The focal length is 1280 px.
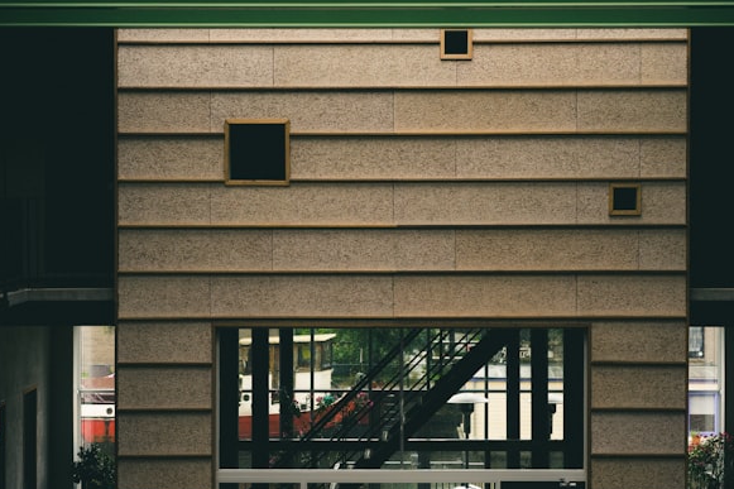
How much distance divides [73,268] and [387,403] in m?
4.05

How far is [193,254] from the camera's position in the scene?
13260 mm

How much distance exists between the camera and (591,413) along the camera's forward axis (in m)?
13.1

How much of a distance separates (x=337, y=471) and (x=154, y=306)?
8.42 feet

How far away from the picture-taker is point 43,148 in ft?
52.4

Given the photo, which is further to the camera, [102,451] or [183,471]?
[102,451]

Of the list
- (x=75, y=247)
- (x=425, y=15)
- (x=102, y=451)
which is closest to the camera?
(x=425, y=15)

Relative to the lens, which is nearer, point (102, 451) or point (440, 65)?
point (440, 65)

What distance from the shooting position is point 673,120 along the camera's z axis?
13.0m

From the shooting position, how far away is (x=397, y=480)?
13467 millimetres

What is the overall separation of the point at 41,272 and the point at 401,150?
14.1 ft

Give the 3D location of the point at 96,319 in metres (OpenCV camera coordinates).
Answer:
(-2.90, 0.80, 13.86)

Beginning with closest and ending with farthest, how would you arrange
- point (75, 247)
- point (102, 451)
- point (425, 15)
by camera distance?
point (425, 15)
point (75, 247)
point (102, 451)

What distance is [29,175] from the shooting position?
1600 cm

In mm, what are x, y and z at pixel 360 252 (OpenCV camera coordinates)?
(-64, 77, 13161)

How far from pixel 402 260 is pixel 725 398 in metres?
7.98

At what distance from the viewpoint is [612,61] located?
13.1 meters

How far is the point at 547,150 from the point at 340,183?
2.15 metres

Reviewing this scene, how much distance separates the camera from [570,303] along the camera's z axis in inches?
516

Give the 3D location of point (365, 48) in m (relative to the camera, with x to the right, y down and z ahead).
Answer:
(-0.01, -2.01, 13.15)

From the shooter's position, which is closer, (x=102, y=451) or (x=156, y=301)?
(x=156, y=301)

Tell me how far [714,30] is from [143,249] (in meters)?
6.72

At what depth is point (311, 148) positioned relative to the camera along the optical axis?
13169 mm
